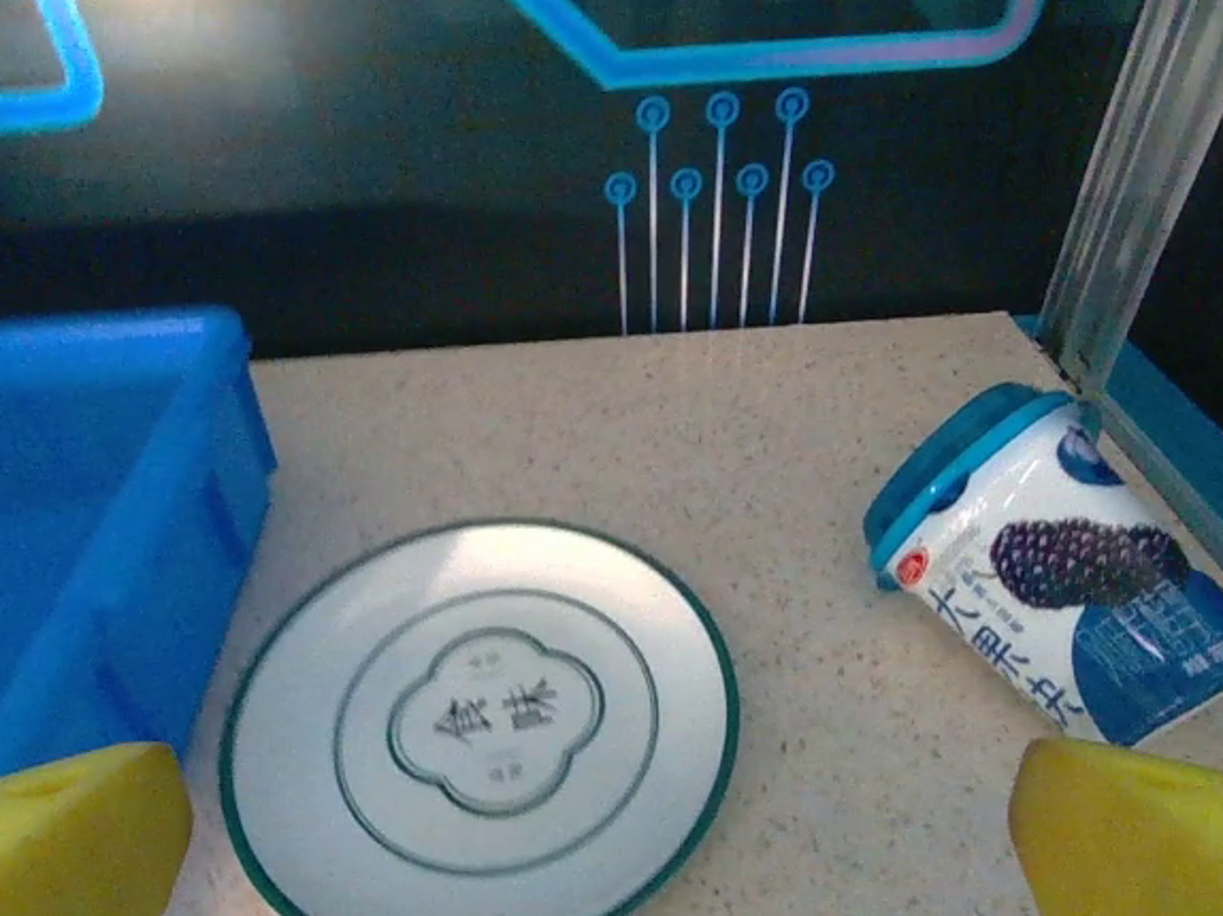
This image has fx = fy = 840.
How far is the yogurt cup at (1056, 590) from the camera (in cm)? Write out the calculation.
True span ≈ 11.7 cm
Endpoints: (937, 430), (1160, 729)
Span in pixels = √((1160 - 937)² + (729 - 430)²) = 373 px
Depth = focal length × true span / span in pixels = 840 × 11.7 / 373 = 26.3 cm
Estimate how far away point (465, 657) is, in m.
0.33
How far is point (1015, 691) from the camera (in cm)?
30.7
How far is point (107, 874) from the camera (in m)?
0.08
